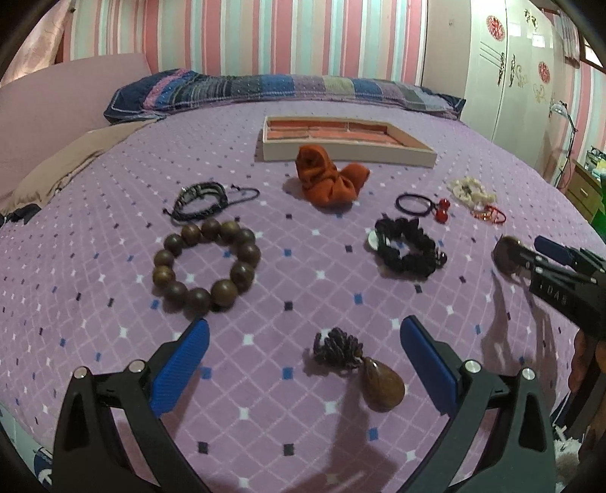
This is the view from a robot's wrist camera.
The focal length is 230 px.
What is the depth value of point [292, 336] (centimeters)? Answer in JSON. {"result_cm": 15.0}
Tell me which of point [386, 303] and point [342, 426] is more distant from the lens. Answer in JSON. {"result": "point [386, 303]"}
Where along the depth axis is point [132, 161], counting from the camera (centimeters)? Answer in JSON. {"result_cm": 40.6}
